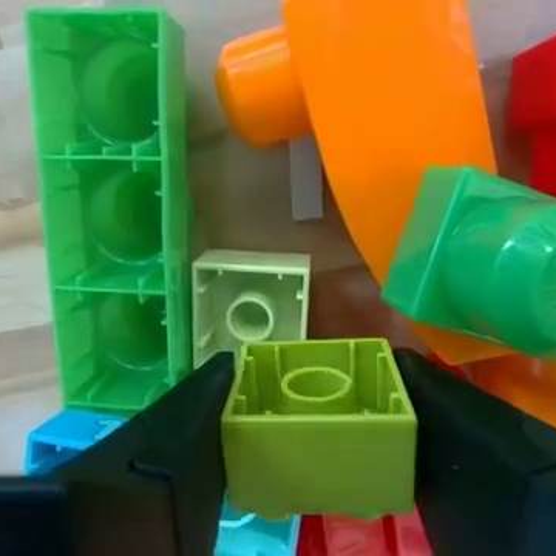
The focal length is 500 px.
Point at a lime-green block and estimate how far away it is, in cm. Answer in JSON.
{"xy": [318, 419], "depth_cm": 8.2}
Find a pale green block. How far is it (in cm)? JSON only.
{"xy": [250, 284], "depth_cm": 13.6}
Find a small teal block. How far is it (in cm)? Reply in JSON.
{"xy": [77, 427], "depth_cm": 12.2}
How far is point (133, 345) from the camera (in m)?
0.139
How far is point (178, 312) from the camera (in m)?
0.127
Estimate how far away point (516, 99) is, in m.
0.131
